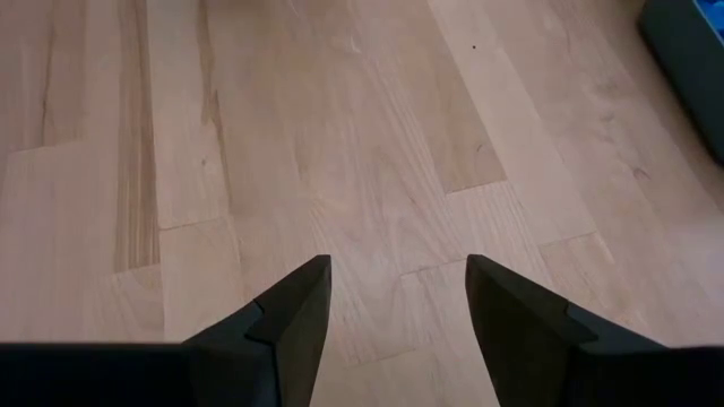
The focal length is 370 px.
- Need the camera-distance difference: pixel (x=93, y=32) minus pixel (x=312, y=188). Use millimetres. Reply in plain English.
- Looks like 45 millimeters.
- Need the camera-distance difference: pixel (x=344, y=18) minus pixel (x=641, y=226). Use millimetres. Reply in plain English.
- Looks like 61 millimeters.
- Please determine how far apart pixel (x=641, y=226) and pixel (x=344, y=18) are. Use millimetres. Reply in plain English.
- approx 278 millimeters
- Estimate how far from the lens pixel (x=206, y=178) is. Use millimetres. Reply in plain English.
- That's 246 millimeters.
- Compute the depth of pixel (x=338, y=163) in camera coordinates. Use millimetres. Reply in plain English.
- Depth: 255 millimeters.
- What distance is pixel (x=645, y=198) from the camera at in millimetres? Reply in plain English.
- Its depth is about 257 millimeters.
- Straight-line distance, pixel (x=312, y=188) to pixel (x=338, y=163) in millimetres? Reply in plain English.
- approx 26 millimeters
